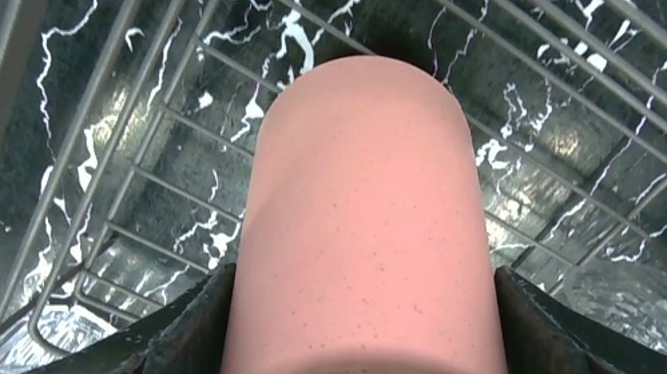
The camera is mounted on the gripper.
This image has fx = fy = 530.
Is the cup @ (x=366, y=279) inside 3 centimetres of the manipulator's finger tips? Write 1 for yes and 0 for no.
0

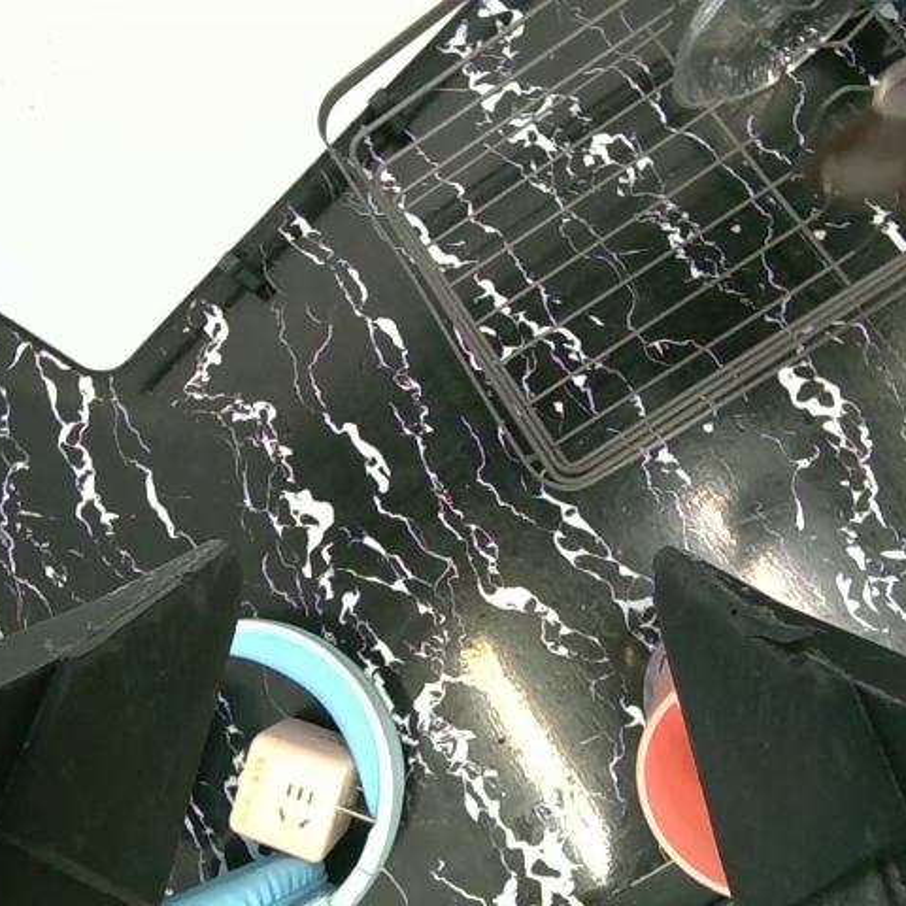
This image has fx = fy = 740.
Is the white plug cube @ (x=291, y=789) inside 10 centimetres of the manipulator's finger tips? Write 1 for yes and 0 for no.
0

